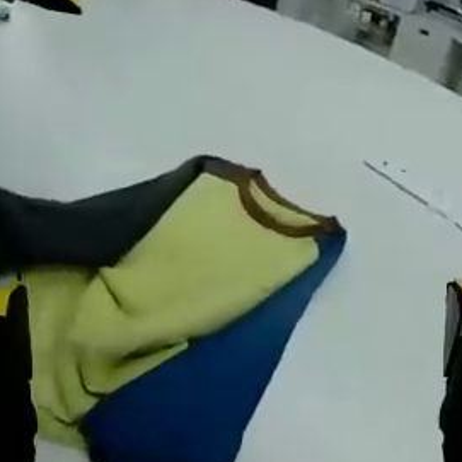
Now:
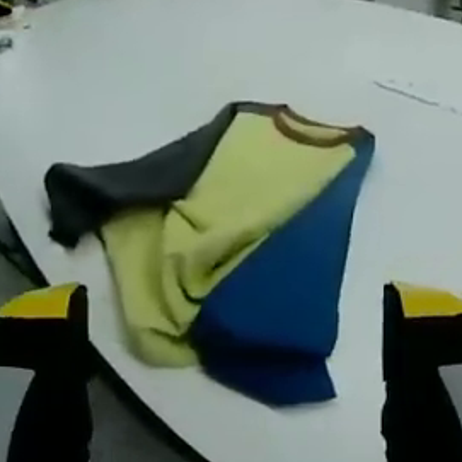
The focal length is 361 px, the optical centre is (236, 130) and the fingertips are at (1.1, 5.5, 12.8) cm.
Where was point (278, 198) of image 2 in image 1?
[219, 289]
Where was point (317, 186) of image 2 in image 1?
[267, 285]
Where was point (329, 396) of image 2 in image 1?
out of view
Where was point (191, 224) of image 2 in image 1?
[115, 299]
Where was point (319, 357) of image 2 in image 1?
out of view
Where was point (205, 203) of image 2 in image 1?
[136, 277]
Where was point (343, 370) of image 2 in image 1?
out of view
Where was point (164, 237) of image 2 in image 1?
[80, 308]
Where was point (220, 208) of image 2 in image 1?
[152, 287]
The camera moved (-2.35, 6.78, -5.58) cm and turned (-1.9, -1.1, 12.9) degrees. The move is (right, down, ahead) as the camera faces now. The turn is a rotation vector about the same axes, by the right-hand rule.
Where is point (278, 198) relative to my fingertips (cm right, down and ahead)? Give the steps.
Same point in image 1: (219, 289)
Lens distortion: too large to triangulate
Depth: about 33.4 cm
Right of the camera = (x - centre x) * depth / focal length = (278 - 236) * 33.4 / 361 = 3.9 cm
Down from the camera = (y - centre y) * depth / focal length = (198 - 130) * 33.4 / 361 = 6.3 cm
From the fingertips = (right, down, depth) - fingertips = (3.9, 6.3, 33.4) - (1.1, 5.5, 12.8) = (2.8, 0.8, 20.6) cm
If I closed now, would that point be between the fingertips? no
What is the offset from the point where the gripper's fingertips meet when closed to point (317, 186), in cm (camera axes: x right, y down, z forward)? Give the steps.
Same point in image 1: (267, 285)
Lens distortion: too large to triangulate
Depth: about 35.5 cm
Right of the camera: about 8.2 cm
Down from the camera: about 5.7 cm
From the fingertips = (right, down, depth) - fingertips = (8.2, 5.7, 35.5) - (1.1, 5.5, 12.8) = (7.1, 0.2, 22.7) cm
If I closed now, would that point be between the fingertips? no
